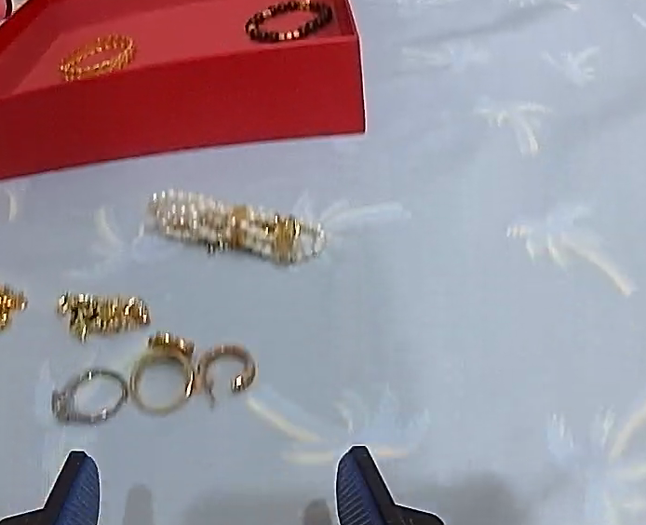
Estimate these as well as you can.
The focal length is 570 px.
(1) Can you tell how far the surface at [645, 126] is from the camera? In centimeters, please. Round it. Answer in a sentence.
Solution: The estimated depth of the surface at [645, 126] from the camera is 26 centimeters.
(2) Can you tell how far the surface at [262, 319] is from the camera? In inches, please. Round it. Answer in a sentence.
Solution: From the viewpoint of this photo, the surface at [262, 319] is 7 inches away.
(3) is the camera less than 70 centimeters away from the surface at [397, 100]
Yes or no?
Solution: yes
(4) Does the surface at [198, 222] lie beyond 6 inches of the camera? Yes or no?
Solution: yes
